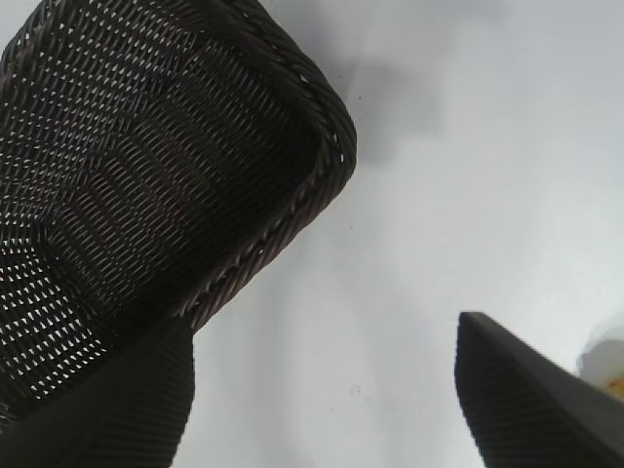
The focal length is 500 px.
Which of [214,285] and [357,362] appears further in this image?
[357,362]

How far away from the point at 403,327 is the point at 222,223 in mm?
145

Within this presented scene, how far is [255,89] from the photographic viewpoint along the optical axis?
13.99 inches

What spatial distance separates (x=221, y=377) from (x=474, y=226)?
0.20m

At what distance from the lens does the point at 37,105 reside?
0.32 m

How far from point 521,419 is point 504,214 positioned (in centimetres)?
24.7

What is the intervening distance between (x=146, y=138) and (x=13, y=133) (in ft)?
0.28

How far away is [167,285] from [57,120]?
0.14m

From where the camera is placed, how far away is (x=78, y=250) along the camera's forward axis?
1.271 feet

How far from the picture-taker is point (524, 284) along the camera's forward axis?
31.5 cm

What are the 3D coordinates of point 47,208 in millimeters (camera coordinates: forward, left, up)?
(377, 200, 11)

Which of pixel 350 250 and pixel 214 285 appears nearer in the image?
pixel 214 285

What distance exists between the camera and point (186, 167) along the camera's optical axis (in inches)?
14.49

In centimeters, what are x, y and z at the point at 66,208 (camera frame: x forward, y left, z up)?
(38.8, 19.1, 1.2)

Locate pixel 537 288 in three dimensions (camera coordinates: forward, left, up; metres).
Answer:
(0.313, -0.138, -0.040)

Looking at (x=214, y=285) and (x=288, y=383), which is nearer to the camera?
(x=214, y=285)

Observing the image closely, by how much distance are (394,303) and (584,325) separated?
11.4 cm

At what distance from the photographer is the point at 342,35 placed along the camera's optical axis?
0.35m

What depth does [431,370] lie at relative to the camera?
0.33 metres

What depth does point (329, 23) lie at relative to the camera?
0.35 metres

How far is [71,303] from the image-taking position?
37.2cm
